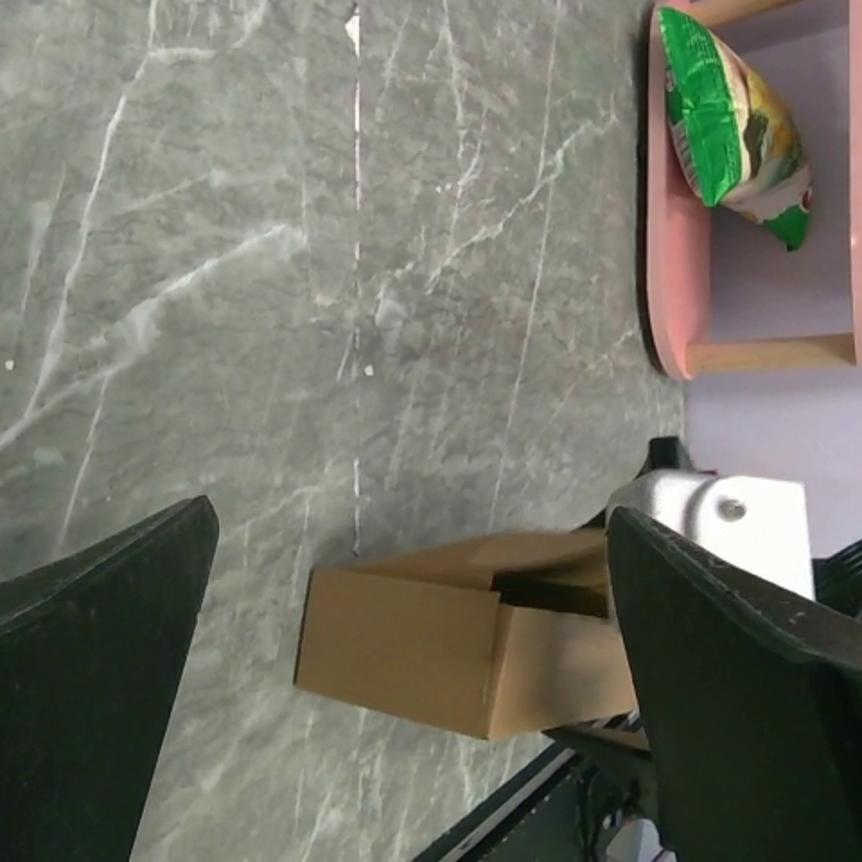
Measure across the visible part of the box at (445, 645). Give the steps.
True span ≈ 13.1 cm
Edges: (297, 674), (604, 616)
Span in the image = √((604 − 297)² + (674 − 616)²) = 312 px
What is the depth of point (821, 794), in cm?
6.7
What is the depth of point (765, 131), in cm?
63.2
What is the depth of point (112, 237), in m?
0.230
